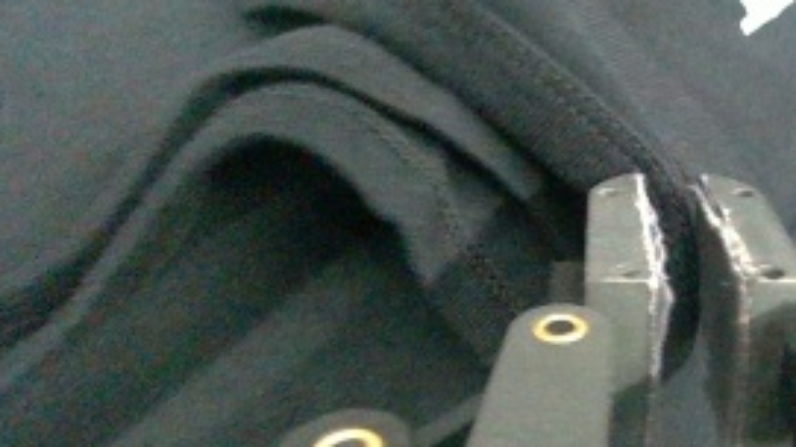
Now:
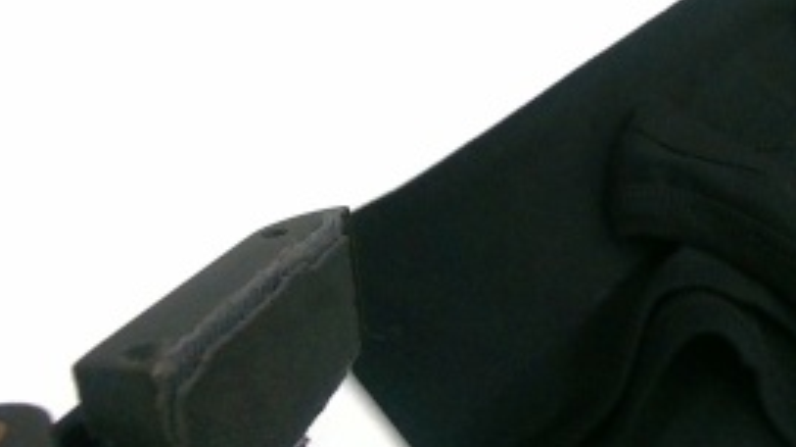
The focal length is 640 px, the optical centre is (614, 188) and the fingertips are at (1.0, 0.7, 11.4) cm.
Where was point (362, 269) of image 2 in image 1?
out of view
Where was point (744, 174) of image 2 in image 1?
out of view
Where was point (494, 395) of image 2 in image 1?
out of view
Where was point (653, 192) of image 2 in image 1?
out of view
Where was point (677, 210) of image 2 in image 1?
out of view
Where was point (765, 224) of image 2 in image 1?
out of view
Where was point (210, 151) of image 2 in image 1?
out of view
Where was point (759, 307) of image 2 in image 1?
[431, 126]
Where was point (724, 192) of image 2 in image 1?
out of view
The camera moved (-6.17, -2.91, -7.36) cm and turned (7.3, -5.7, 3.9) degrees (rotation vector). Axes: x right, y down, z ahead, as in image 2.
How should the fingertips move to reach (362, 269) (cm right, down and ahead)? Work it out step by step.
Same point in image 1: out of view, so can't triangulate
Estimated depth ≈ 18.6 cm
Right of the camera = (x - centre x) * depth / focal length = (362 - 614) * 18.6 / 640 = -7.3 cm
Down from the camera = (y - centre y) * depth / focal length = (269 - 188) * 18.6 / 640 = 2.4 cm
Offset = (right, down, depth) - fingertips = (-7.3, 2.4, 18.6) - (1.0, 0.7, 11.4) = (-8.3, 1.7, 7.2) cm
Between the fingers? no
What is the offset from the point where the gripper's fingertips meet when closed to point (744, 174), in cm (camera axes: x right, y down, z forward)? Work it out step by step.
Same point in image 1: out of view, so can't triangulate
Estimated depth ≈ 19.3 cm
Right of the camera = (x - centre x) * depth / focal length = (744 - 614) * 19.3 / 640 = 3.9 cm
Down from the camera = (y - centre y) * depth / focal length = (174 - 188) * 19.3 / 640 = -0.4 cm
Offset = (right, down, depth) - fingertips = (3.9, -0.4, 19.3) - (1.0, 0.7, 11.4) = (2.9, -1.1, 7.9) cm
Between the fingers? no
